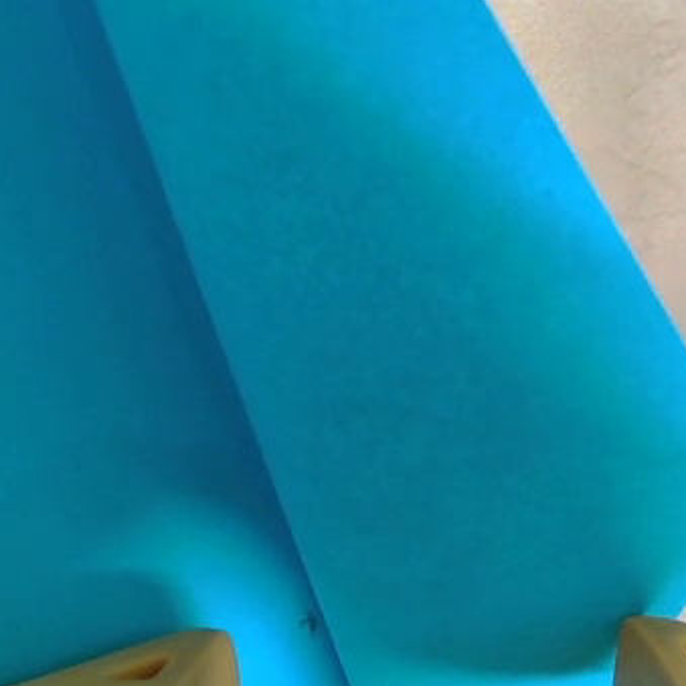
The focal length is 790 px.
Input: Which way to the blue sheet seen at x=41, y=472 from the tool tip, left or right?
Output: left
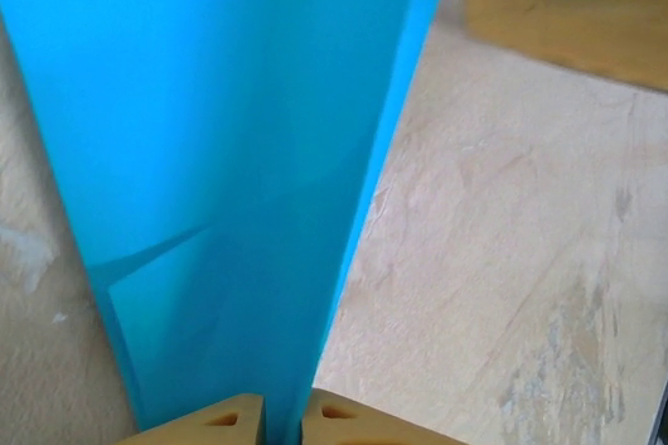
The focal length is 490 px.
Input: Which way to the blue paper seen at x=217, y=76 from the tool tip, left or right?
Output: left
